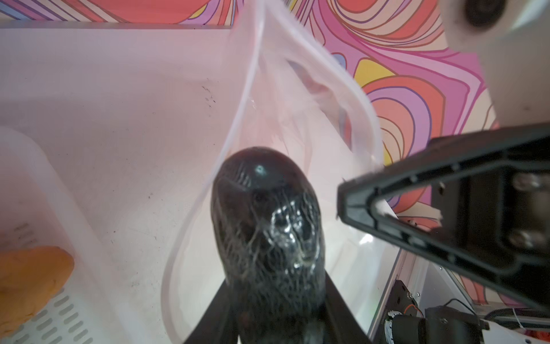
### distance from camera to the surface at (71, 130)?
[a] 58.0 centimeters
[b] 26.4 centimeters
b

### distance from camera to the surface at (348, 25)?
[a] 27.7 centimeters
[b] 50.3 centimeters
b

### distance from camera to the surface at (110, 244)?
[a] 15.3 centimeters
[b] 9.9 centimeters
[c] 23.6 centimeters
c

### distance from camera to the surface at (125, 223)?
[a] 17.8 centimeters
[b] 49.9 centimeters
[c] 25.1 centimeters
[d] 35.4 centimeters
c

